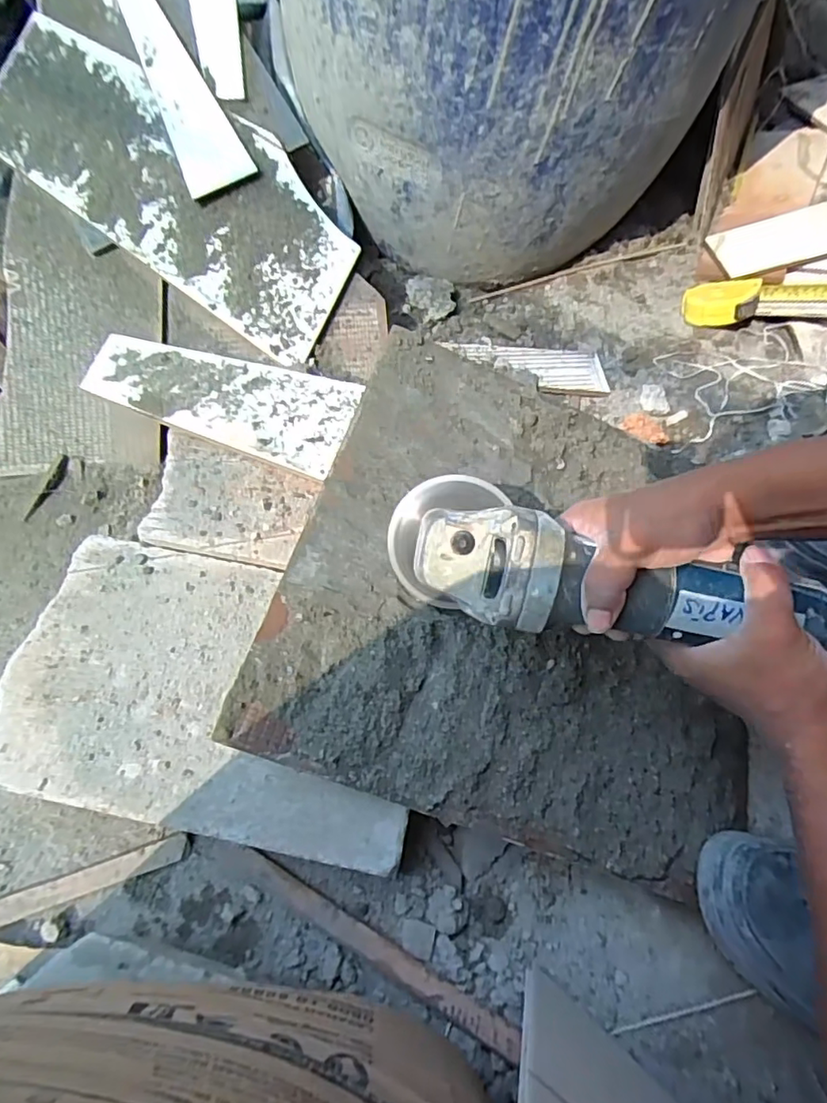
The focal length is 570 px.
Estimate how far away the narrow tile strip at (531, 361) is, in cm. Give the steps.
Edge pixels: (442, 347), (600, 362)
Real span ≈ 18.4 cm
Apparent span = sqrt((600 - 442)^2 + (362 - 347)^2) = 159 px
Depth = focal length * real span / apparent span = 570 * 18.4 / 159 = 66.0 cm
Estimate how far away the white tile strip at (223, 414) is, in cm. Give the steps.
Edge pixels: (100, 348), (346, 436)
Real span ≈ 24.4 cm
Apparent span = sqrt((346 - 100)^2 + (436 - 348)^2) = 261 px
Depth = focal length * real span / apparent span = 570 * 24.4 / 261 = 53.3 cm
